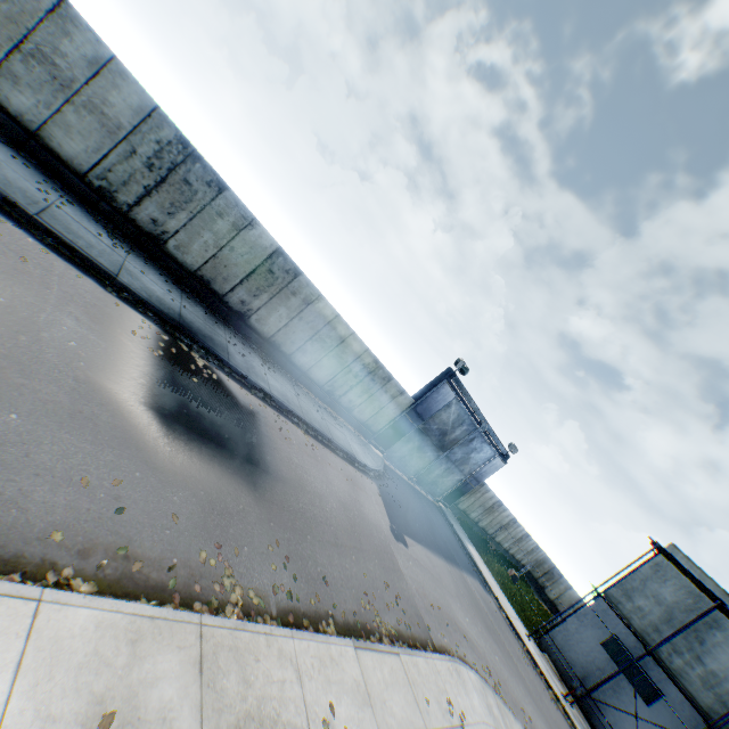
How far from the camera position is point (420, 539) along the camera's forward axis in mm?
16734

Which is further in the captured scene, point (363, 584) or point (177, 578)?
point (363, 584)

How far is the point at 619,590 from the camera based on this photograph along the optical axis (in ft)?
71.9

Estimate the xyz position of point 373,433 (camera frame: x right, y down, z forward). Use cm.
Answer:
(47, 380, 2012)

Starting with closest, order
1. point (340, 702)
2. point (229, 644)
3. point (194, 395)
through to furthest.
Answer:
point (229, 644), point (340, 702), point (194, 395)

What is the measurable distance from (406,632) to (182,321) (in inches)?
414

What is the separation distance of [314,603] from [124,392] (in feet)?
18.1

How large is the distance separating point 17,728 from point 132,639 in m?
1.12

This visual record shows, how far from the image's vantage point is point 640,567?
72.2ft

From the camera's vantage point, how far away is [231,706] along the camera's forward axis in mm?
4359

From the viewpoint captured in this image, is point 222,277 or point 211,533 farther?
point 222,277

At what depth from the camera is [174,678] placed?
4.05 m

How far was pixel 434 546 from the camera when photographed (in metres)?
17.9

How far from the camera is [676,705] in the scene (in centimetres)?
1847

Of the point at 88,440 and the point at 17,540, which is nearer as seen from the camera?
the point at 17,540

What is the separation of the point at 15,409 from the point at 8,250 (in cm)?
392

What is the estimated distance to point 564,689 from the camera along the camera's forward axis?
1948cm

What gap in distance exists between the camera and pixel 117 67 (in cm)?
922

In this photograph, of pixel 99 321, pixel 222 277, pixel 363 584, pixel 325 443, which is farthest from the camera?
pixel 325 443

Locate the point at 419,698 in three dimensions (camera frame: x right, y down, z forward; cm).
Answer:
(117, 709, 773)

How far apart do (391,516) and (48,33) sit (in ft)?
58.6

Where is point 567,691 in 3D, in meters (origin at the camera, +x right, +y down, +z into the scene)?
(10.20, 16.42, 18.28)

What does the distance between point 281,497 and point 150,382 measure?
4.03m
